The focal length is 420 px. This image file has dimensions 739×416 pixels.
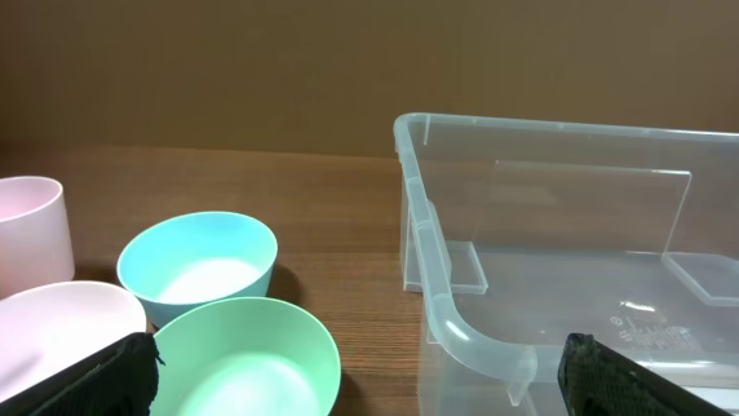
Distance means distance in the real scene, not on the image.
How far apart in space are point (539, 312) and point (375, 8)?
1.309 feet

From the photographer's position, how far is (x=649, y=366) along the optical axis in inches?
5.65

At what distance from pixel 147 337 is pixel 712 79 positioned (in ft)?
2.402

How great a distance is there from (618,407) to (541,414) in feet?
0.372

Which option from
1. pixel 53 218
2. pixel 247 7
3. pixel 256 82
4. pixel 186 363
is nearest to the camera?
pixel 186 363

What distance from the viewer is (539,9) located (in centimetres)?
52.4

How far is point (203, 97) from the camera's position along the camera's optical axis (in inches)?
22.56

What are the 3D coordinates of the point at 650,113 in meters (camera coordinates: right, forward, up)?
(0.396, 0.592, 0.134)

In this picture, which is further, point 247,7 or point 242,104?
point 242,104

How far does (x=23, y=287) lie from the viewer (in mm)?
311

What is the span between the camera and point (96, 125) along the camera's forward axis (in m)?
0.591

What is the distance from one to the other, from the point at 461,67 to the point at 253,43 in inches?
10.84

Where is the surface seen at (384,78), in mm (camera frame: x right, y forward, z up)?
(20, 564, 175)

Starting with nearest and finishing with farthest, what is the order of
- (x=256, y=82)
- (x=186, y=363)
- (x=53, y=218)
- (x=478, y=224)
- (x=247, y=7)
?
(x=186, y=363)
(x=53, y=218)
(x=478, y=224)
(x=247, y=7)
(x=256, y=82)

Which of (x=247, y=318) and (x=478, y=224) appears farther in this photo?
(x=478, y=224)

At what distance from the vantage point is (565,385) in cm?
9.4

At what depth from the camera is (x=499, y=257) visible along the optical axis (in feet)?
1.370

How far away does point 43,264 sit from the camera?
12.39 inches

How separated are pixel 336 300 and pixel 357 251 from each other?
0.074m

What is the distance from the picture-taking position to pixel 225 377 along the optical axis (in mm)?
277

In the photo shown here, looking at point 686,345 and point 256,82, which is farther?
point 256,82

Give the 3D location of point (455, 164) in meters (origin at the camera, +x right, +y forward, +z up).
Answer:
(0.079, 0.388, 0.040)

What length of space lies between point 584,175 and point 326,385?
302 millimetres
